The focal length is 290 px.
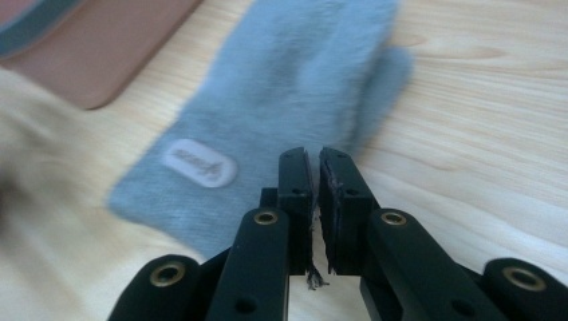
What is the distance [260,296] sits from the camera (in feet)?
0.163

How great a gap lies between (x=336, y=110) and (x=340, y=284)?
0.090 metres

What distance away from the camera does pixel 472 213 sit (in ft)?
0.501

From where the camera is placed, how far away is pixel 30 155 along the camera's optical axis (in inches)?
10.23

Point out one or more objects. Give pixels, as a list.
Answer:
- pale label (200, 162)

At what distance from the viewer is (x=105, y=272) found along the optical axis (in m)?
0.189

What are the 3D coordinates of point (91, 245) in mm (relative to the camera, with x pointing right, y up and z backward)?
(-133, -59, -201)

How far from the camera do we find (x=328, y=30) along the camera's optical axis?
158 millimetres

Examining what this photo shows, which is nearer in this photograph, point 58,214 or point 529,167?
point 529,167

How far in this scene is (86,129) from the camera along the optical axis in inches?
10.16

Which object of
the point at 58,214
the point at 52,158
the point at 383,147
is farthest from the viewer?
the point at 52,158

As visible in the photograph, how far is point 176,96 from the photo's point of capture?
250 millimetres

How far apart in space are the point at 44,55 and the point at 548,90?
0.338 metres

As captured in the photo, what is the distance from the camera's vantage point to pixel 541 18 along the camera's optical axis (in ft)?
0.645

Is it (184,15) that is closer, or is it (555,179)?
(555,179)

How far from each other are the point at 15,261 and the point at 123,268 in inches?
3.68

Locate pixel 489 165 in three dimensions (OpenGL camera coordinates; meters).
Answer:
(0.115, -0.003, -0.162)

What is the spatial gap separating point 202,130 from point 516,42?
212 mm
